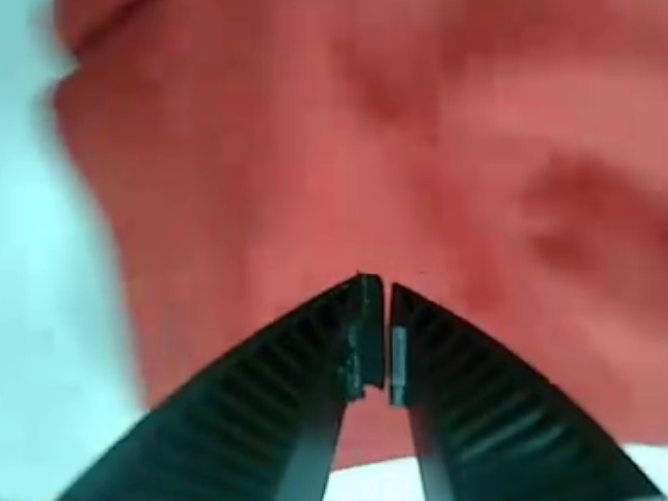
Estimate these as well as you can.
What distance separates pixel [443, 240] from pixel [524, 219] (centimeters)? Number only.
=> 2
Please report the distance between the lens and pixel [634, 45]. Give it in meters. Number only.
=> 0.14
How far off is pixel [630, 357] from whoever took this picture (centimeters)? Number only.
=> 17
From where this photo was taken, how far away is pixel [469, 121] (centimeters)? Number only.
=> 15
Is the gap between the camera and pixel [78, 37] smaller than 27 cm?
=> yes
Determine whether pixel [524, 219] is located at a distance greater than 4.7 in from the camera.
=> yes
